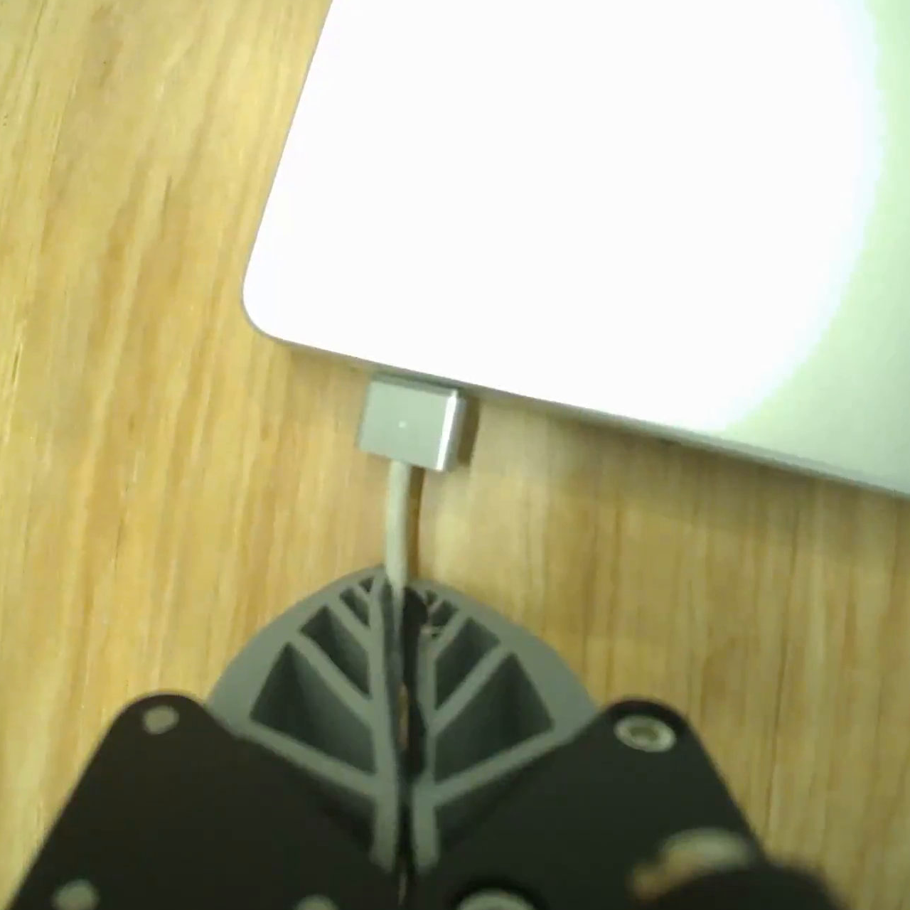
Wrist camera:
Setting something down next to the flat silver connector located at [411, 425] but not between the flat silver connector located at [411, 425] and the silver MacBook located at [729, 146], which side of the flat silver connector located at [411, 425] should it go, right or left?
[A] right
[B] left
B
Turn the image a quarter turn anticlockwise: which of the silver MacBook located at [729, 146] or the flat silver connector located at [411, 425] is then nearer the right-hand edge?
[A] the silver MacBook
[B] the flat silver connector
B
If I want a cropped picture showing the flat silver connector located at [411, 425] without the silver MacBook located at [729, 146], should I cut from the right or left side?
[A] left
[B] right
B
